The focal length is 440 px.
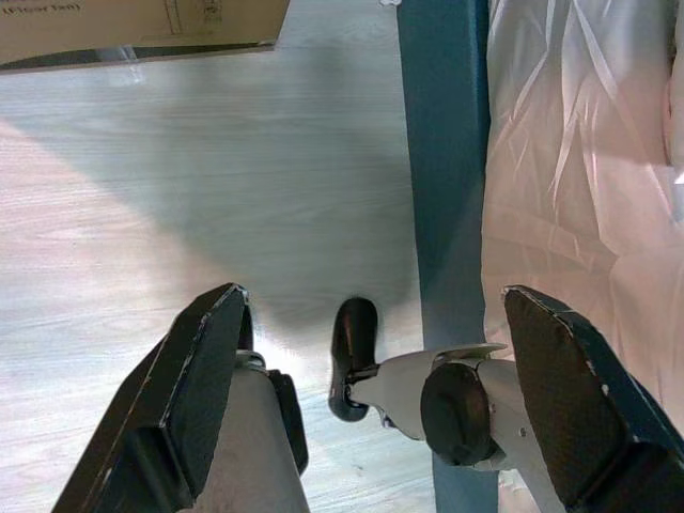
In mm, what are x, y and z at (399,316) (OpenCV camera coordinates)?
(86, 101, 684)

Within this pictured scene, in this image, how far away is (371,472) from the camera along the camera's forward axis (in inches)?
26.99

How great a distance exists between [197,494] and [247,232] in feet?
1.853

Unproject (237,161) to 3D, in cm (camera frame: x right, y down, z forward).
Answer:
(-15.3, -13.1, 62.5)

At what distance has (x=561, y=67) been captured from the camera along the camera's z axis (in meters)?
0.378

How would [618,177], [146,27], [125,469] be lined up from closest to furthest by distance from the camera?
1. [125,469]
2. [618,177]
3. [146,27]

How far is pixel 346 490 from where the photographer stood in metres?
0.674

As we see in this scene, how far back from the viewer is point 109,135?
59.3cm

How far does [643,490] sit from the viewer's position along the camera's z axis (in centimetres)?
6.8

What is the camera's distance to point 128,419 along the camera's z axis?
68 mm

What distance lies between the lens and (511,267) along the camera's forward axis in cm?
44.5

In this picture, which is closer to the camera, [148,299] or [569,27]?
[569,27]

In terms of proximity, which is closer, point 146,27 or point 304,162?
point 146,27

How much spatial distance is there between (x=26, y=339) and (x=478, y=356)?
56.9cm

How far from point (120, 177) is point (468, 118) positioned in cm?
46.9

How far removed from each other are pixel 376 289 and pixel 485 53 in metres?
0.357

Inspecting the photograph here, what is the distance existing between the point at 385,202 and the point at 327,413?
0.339 m

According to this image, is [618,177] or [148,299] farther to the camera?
[148,299]

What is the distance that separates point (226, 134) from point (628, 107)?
0.489 meters

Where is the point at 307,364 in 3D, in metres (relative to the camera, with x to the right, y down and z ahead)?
(-0.055, 0.167, 0.646)

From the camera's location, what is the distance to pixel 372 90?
26.63 inches

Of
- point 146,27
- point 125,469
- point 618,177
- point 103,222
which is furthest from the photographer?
point 103,222

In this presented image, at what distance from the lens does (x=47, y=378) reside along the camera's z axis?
0.575m
